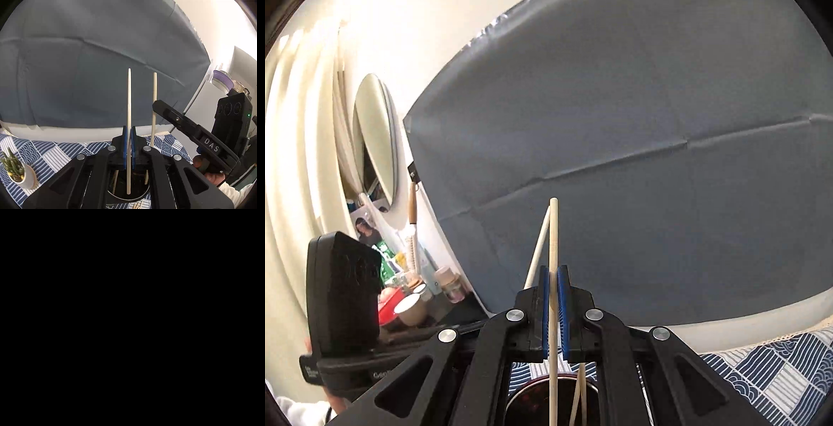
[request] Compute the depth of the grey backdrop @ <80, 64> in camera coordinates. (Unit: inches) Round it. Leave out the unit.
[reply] 9
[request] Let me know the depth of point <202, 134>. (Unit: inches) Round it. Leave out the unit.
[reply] 3
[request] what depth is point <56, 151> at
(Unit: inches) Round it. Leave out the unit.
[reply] 9
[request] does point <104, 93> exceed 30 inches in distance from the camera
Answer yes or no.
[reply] no
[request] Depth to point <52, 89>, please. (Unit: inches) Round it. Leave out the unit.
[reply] 9
